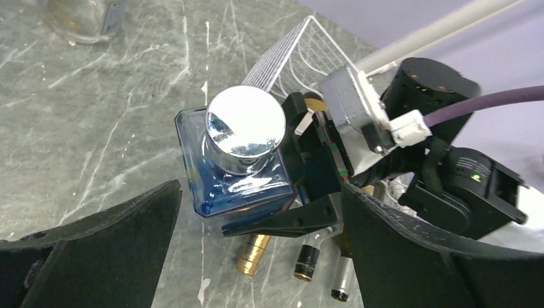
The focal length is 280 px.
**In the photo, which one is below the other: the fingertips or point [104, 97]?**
the fingertips

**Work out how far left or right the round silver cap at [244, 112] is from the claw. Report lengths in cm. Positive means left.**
0.5

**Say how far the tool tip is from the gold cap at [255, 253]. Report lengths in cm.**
26.4

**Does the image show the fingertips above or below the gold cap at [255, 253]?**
above

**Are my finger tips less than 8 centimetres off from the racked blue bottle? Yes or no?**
yes

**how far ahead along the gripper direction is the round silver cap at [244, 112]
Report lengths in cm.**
0.9

